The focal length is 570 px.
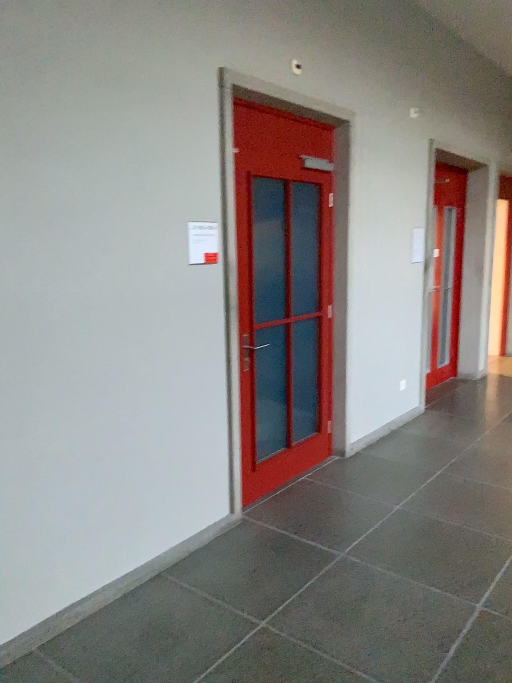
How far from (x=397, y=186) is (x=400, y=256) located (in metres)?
0.59

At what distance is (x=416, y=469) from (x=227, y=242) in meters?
2.20

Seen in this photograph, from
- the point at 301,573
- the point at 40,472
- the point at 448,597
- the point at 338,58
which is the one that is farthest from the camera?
the point at 338,58

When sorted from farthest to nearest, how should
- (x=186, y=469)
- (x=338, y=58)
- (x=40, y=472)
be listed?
1. (x=338, y=58)
2. (x=186, y=469)
3. (x=40, y=472)

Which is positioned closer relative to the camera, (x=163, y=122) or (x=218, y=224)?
(x=163, y=122)

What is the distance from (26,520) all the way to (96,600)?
55 cm

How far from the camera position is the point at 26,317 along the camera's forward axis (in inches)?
86.1

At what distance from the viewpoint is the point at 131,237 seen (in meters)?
2.56

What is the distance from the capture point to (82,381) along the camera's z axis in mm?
2416

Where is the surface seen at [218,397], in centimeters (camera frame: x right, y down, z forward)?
(-20, 35, 316)

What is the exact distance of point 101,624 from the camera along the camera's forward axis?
95.0 inches

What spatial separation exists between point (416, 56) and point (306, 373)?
2975 mm

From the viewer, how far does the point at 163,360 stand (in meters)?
2.79

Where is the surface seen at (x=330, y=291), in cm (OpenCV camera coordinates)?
(54, -31, 405)

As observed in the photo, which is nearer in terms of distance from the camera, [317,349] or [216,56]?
[216,56]

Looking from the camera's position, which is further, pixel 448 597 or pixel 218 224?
pixel 218 224

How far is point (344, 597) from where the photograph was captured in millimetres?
2596

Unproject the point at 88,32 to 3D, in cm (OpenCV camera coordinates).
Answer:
(-68, -122, 229)

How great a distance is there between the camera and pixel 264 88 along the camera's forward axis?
323 centimetres

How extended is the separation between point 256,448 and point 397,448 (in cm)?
114

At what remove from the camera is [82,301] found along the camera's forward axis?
7.82ft

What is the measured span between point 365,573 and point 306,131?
2.69 metres

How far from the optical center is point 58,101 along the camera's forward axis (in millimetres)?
2215
